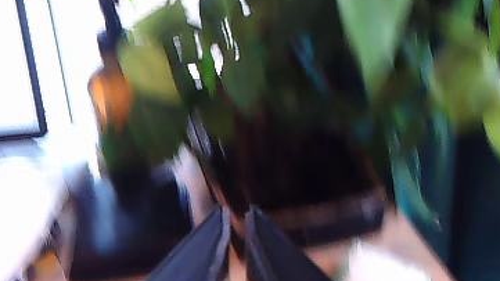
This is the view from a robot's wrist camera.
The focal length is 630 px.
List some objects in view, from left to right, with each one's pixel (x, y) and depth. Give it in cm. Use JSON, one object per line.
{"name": "orange object", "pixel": [111, 94], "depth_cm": 51.3}
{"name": "black plant pot", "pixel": [312, 183], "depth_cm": 50.3}

